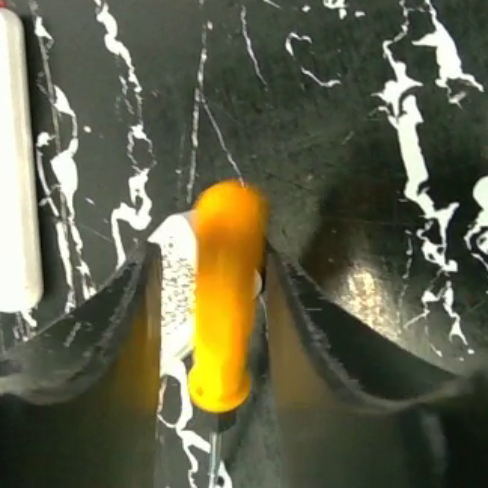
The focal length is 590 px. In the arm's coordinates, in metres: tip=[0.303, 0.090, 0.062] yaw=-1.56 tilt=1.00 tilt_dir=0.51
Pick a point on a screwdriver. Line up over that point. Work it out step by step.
Screwdriver: at (232, 210)
Going straight down, the gripper lands at: (212, 271)
Gap right in the image ≈ 0.008 m
Gap up in the image ≈ 0.016 m
Image right, in the arm's axes = (cos(yaw), sin(yaw)) = (cos(-1.56), sin(-1.56)) = (0.011, -1.000)
Image up, in the arm's axes = (-sin(yaw), cos(yaw)) = (1.000, 0.011)
Move = gap right · image right + gap up · image up = 0.008 · (0.011, -1.000) + 0.016 · (1.000, 0.011) = (0.016, -0.008) m
Goal = tip + move = (0.303, 0.090) + (0.016, -0.008) = (0.319, 0.082) m
Length of the move = √(0.016² + (-0.008)²) = 0.018 m
Lined up already (within 0.02 m)? 0.018 < 0.02, so yes
